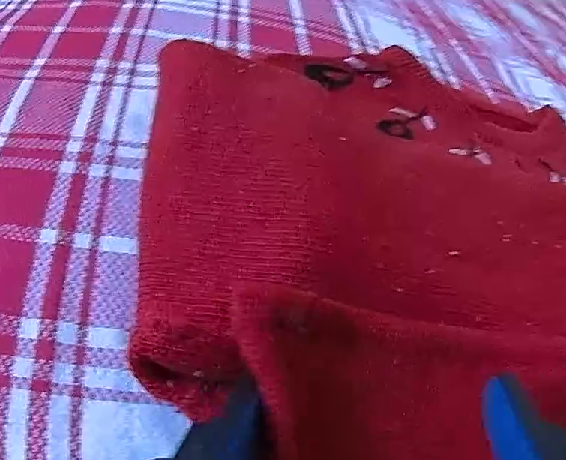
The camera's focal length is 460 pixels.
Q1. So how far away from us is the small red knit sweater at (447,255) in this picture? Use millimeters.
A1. It's about 170 mm away.

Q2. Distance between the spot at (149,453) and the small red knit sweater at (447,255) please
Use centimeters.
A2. Somewhere around 12.7 cm.

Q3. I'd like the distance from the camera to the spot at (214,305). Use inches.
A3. About 5.1 in from the camera.

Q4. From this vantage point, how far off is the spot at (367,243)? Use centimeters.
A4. Somewhere near 15.6 cm.

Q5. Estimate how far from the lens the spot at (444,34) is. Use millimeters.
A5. I'd estimate 409 mm.

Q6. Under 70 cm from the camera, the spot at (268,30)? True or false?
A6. True

